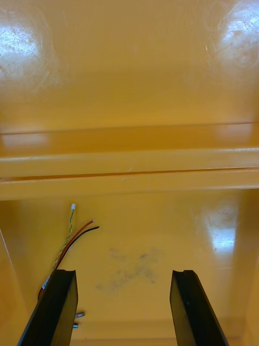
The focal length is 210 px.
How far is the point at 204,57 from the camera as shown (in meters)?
0.174

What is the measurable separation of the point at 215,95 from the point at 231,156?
75mm

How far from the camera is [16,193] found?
150 millimetres

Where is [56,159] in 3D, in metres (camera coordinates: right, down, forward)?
(-0.046, -0.009, 0.141)

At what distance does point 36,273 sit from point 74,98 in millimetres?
215

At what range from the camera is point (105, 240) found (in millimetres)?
243

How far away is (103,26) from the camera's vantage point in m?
0.167

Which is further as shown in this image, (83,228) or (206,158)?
(83,228)

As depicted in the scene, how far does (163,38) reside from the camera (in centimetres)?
17.0

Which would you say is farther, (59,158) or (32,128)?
(32,128)

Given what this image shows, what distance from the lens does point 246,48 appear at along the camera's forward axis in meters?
0.172

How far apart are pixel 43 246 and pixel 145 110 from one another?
190 millimetres

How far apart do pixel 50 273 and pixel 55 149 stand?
185 mm

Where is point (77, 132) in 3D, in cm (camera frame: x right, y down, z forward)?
(-4.3, -3.6, 19.1)

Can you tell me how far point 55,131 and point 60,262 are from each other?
0.159m

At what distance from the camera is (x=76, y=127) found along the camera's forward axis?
0.643ft

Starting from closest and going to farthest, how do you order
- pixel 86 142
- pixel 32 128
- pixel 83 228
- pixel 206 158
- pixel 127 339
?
1. pixel 206 158
2. pixel 86 142
3. pixel 32 128
4. pixel 83 228
5. pixel 127 339

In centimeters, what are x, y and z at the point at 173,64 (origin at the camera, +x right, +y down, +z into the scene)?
(4.0, -9.0, 17.6)

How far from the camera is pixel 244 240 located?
24.2 cm

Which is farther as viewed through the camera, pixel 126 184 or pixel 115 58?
pixel 115 58

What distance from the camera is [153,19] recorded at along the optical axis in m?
0.165

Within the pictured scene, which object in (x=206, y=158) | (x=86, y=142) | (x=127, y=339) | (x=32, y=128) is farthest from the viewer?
(x=127, y=339)

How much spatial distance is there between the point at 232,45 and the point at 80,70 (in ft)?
0.414
